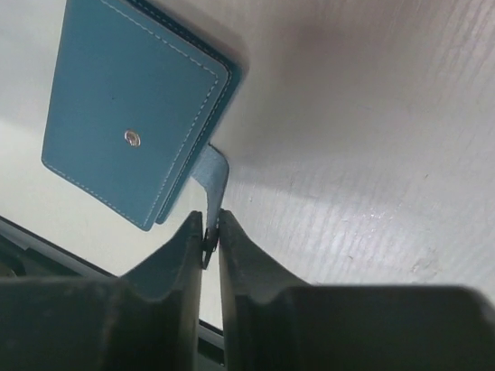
- measured depth of the card holder: 14.0 cm
- breadth of the card holder: 7.5 cm
